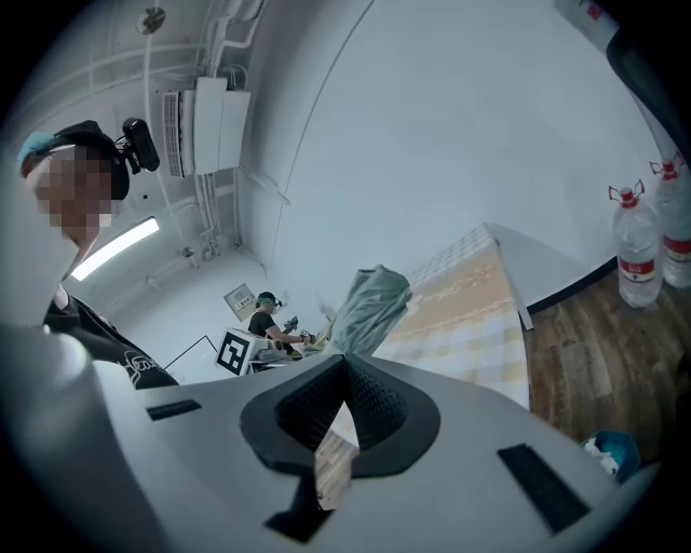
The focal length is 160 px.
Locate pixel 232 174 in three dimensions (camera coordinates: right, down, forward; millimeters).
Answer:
(-1666, -1487, 1899)

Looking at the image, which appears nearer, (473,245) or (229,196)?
(473,245)

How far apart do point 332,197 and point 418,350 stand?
126.4cm

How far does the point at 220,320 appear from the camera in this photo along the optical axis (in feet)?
7.50

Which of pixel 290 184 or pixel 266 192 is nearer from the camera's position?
pixel 290 184

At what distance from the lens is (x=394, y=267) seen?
4.089 feet

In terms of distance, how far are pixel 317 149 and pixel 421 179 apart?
85.1 cm

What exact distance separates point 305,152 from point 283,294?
244.5 cm

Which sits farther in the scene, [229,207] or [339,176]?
[229,207]

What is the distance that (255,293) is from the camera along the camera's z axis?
278.3 cm

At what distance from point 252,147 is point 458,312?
8.241 ft

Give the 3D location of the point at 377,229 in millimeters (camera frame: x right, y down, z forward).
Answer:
(237, -338, 1175)

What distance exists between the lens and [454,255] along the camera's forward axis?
0.70 meters

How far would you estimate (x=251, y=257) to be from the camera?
3028mm

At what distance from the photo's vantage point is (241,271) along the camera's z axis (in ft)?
9.24

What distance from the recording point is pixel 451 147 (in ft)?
2.07

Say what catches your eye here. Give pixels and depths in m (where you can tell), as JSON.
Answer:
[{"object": "umbrella", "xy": [369, 306]}, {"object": "cloth", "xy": [466, 314], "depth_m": 0.334}]

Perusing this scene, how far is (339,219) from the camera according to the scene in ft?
4.41
